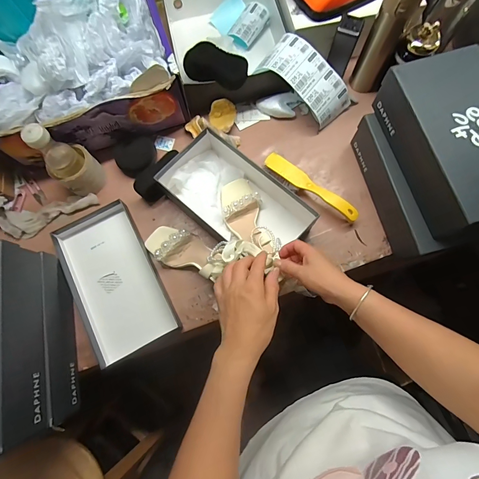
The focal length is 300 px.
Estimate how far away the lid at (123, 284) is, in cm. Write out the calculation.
Edges: (81, 218), (142, 348)
Physical size across the line of sight ≈ 29.8 cm
Size in the image = √((142 − 81)² + (348 − 218)²) = 144 px
Depth = focal length × physical size ÷ size in the image = 300 × 29.8 ÷ 144 = 62.1 cm
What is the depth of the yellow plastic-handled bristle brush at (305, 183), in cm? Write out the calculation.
Edges: (266, 157), (357, 218)
Physical size across the line of sight ≈ 23.7 cm
Size in the image = √((357 − 266)² + (218 − 157)²) = 110 px
Depth = focal length × physical size ÷ size in the image = 300 × 23.7 ÷ 110 = 64.6 cm
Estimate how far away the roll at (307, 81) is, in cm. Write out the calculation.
Edges: (271, 50), (344, 111)
Physical size across the line of sight ≈ 21.4 cm
Size in the image = √((344 − 271)² + (111 − 50)²) = 95 px
Depth = focal length × physical size ÷ size in the image = 300 × 21.4 ÷ 95 = 67.6 cm
